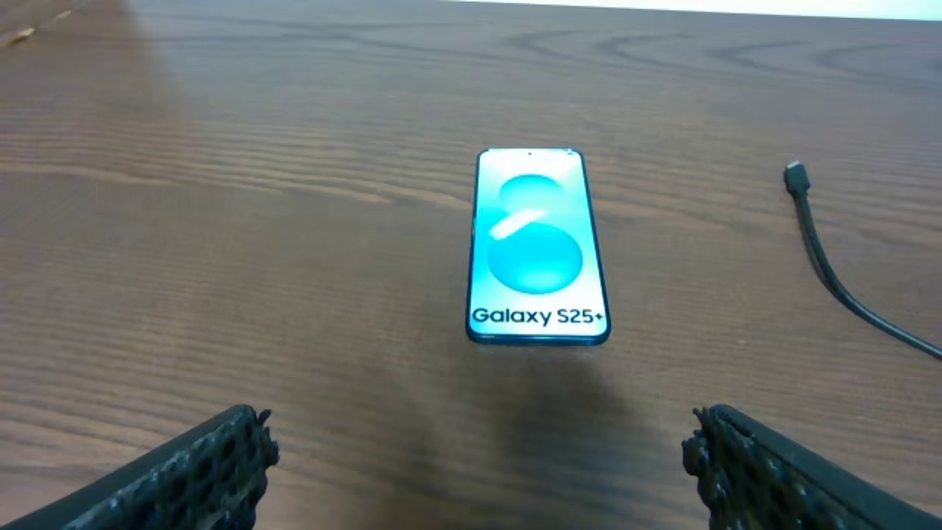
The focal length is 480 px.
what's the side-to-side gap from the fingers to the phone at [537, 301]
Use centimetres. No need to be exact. 3 centimetres right
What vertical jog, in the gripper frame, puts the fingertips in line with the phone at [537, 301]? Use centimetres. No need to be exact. 6 centimetres down
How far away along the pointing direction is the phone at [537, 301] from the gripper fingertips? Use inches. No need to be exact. 6 inches
